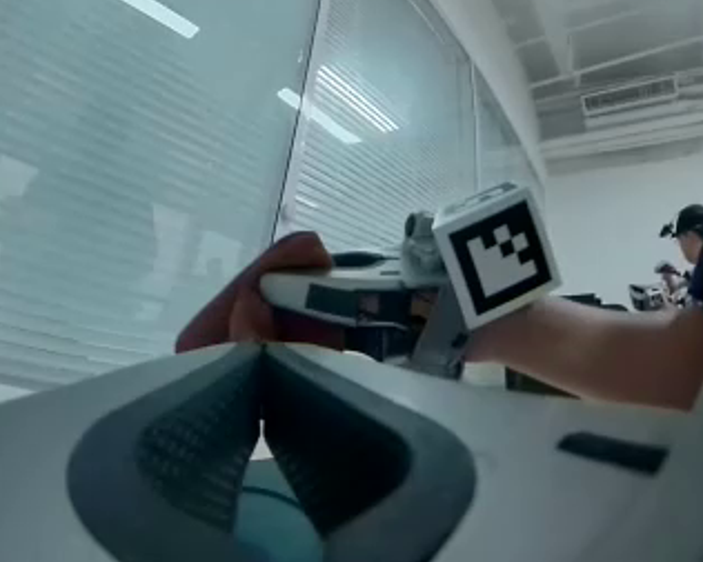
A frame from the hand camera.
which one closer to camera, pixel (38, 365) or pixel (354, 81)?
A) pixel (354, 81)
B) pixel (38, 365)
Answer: B)
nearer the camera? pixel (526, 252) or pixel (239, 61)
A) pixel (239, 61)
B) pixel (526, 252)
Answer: B)
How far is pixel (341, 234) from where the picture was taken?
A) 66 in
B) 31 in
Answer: B)
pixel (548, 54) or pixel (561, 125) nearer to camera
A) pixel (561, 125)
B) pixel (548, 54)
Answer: B)
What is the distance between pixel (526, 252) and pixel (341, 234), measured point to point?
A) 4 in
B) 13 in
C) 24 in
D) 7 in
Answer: C)
